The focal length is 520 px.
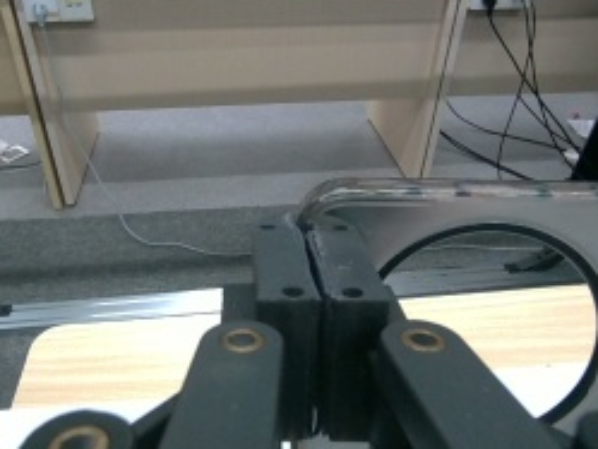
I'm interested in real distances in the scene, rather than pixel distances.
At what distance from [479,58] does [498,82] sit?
110mm

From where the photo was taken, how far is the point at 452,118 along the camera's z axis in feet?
7.306

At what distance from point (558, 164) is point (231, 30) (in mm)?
1285

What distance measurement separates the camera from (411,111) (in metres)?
1.776

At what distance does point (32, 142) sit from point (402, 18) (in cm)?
146.5

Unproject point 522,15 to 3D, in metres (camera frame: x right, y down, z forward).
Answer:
(0.616, -0.580, 1.492)

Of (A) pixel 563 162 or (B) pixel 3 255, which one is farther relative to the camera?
(A) pixel 563 162

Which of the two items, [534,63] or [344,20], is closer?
[344,20]

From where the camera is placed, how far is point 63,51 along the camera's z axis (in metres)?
1.384

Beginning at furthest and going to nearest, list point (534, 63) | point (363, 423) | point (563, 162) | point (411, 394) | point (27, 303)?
1. point (563, 162)
2. point (534, 63)
3. point (27, 303)
4. point (363, 423)
5. point (411, 394)

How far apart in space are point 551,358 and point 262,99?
4.200 ft

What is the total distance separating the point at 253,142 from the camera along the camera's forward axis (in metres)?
2.072

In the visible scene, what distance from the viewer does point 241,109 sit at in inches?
91.02

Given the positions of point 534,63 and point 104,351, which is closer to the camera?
point 104,351

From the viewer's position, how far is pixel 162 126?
7.101 feet

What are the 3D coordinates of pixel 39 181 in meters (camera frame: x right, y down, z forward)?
(-0.928, -0.154, 1.787)

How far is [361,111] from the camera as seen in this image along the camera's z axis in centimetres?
232.5

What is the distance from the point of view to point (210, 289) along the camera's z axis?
4.577 ft

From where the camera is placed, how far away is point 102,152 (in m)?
1.961

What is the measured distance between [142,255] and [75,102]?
49.6cm

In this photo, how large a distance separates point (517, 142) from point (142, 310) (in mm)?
1562

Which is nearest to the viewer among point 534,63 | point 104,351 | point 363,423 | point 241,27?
point 363,423

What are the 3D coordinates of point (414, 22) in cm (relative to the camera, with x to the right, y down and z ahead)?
(32.2, -57.0, 149.7)
